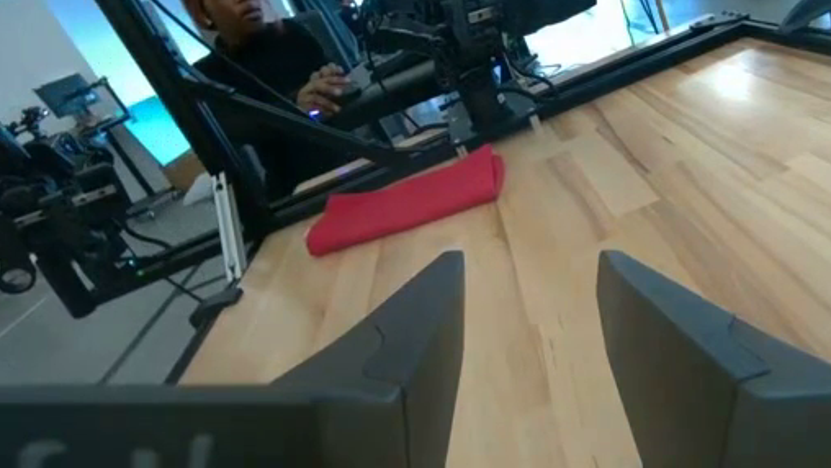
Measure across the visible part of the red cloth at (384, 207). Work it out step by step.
Actual size ≈ 25.0 cm
Endpoints: (308, 232), (502, 169)
Apparent size = √((502 − 308)² + (232 − 169)²) = 204 px
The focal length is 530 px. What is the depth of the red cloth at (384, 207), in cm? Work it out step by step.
Distance = focal length × actual size ÷ apparent size = 530 × 25.0 ÷ 204 = 65.0 cm
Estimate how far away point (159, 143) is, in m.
4.55
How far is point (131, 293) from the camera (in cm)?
77.9
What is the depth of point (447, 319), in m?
0.08
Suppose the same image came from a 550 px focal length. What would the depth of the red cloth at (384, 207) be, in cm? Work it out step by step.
Distance = focal length × actual size ÷ apparent size = 550 × 25.0 ÷ 204 = 67.4 cm
